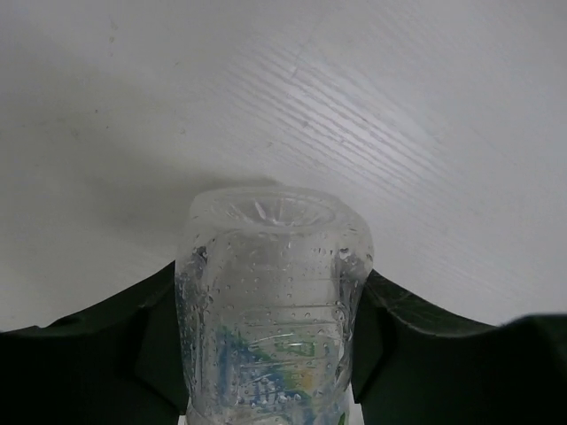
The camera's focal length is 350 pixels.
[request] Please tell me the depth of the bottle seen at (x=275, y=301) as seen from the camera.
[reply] 119 millimeters.
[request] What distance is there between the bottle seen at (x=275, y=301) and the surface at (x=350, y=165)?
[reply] 89 millimeters.
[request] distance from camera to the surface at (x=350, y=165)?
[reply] 178 millimeters.
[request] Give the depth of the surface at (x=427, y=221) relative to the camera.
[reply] 199 millimeters.
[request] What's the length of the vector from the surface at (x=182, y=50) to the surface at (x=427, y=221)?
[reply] 154 millimeters.
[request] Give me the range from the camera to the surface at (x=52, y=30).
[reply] 134 millimeters.
